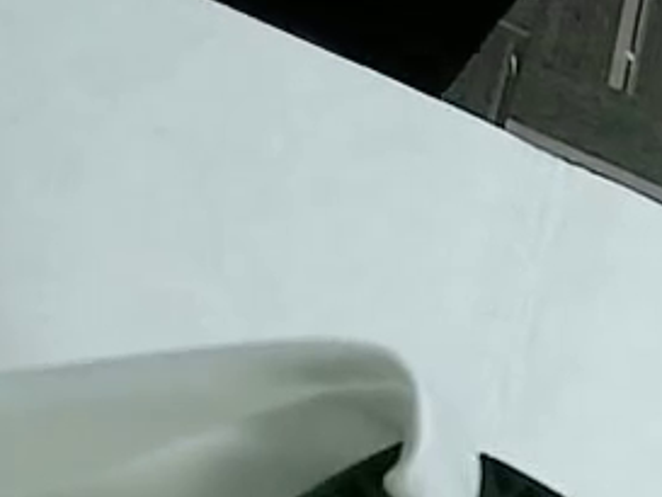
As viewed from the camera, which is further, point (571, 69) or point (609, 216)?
point (571, 69)

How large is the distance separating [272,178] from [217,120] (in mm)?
26

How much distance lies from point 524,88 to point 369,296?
1078 mm

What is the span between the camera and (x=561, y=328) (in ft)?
1.20

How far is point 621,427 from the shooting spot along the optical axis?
0.35m

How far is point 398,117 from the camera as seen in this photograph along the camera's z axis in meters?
0.39

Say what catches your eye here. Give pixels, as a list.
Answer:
- white shirt (120, 473)

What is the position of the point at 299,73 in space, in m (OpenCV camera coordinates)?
(-0.010, -0.059, 0.385)

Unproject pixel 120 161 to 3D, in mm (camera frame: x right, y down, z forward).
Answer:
(-63, -26, 353)

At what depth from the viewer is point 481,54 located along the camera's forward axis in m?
1.39

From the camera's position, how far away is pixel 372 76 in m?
0.39

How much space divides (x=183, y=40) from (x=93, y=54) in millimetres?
29

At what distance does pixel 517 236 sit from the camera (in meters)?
0.38

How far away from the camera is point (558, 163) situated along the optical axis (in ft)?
1.30

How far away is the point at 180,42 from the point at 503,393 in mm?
157

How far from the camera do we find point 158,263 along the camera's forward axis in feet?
1.11

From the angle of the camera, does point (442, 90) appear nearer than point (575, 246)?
No
